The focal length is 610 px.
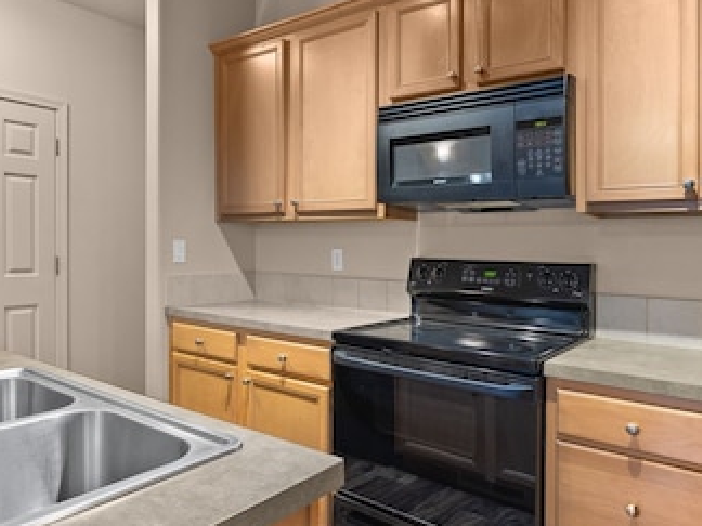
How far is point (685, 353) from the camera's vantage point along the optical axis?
6.50 feet

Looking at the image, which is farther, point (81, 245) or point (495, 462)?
point (81, 245)

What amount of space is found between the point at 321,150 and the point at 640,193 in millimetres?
1377

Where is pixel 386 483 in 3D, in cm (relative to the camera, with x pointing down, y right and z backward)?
(76, 12, -220)

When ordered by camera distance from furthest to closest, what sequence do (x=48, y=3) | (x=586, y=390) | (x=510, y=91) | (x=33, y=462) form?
(x=48, y=3), (x=510, y=91), (x=586, y=390), (x=33, y=462)

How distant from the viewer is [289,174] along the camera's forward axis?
291 centimetres

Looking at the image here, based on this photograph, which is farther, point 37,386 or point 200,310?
point 200,310

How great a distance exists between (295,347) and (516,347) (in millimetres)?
882

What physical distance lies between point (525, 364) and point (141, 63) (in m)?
3.63

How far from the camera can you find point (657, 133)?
74.1 inches

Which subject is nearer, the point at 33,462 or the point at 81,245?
the point at 33,462

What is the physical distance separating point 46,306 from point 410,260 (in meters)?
2.39

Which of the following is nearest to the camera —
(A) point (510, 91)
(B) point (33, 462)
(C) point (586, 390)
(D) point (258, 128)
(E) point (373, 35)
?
(B) point (33, 462)

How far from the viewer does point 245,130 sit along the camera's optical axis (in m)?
3.08

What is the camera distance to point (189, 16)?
308 centimetres

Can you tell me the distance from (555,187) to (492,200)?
23 centimetres

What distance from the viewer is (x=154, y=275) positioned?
3.00m

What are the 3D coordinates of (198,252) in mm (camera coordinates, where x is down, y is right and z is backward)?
(-68, -803, -3178)

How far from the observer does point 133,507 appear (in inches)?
30.8

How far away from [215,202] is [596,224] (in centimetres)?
191

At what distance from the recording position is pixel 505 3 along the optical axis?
2.16 m

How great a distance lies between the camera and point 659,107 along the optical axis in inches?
73.7

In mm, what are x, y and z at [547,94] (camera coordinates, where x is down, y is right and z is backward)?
(-580, 664, -2040)
